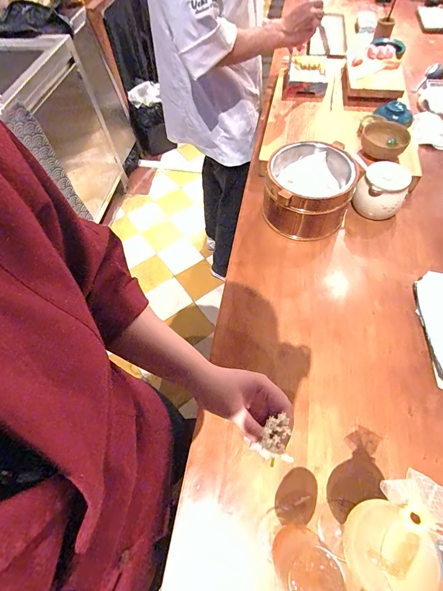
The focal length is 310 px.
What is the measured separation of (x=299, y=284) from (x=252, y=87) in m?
0.70

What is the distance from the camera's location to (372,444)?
493mm

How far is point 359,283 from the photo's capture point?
644 mm

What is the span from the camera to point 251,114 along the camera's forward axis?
0.96m

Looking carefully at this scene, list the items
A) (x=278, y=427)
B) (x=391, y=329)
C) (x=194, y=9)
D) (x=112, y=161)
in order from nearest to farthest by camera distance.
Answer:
(x=278, y=427) → (x=391, y=329) → (x=194, y=9) → (x=112, y=161)

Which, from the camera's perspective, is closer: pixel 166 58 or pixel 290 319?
pixel 290 319

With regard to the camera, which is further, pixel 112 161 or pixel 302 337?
pixel 112 161

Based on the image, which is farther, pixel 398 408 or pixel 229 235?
pixel 229 235

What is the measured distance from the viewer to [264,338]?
0.60 metres

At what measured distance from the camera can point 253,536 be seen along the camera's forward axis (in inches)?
17.57

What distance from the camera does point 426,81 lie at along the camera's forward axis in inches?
39.35

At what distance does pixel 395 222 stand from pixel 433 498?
0.64 meters

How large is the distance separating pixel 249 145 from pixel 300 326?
2.193 ft

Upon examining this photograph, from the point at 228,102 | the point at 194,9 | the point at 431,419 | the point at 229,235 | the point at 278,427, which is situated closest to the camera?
the point at 278,427

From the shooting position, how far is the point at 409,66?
1138mm

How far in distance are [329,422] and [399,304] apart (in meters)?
0.28

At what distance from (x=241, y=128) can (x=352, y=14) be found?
2.749 ft

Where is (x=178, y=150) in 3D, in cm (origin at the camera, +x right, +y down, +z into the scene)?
(-29.6, -101.4, 212.4)

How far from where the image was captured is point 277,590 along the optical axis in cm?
41.5

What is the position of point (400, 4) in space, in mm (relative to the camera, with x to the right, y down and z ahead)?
(757, -1227, 1259)

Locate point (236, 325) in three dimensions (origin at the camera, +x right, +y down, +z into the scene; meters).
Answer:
(0.030, 0.060, 0.621)

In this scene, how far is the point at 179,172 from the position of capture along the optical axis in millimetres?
2144

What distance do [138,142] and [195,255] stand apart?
105.1cm
